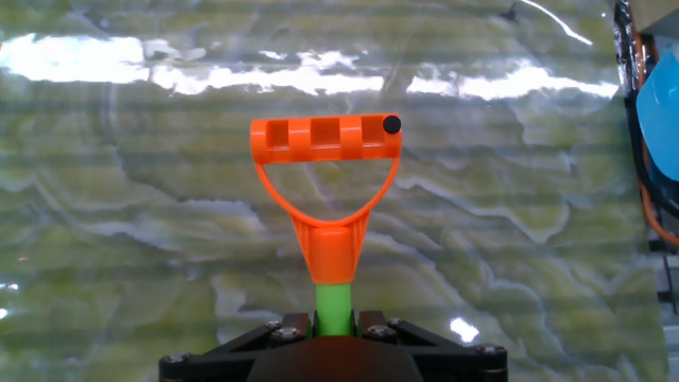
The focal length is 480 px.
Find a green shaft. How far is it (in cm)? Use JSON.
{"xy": [333, 295], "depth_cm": 15.0}
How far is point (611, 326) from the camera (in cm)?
36.3
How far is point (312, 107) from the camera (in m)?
0.368
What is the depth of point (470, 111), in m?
0.385
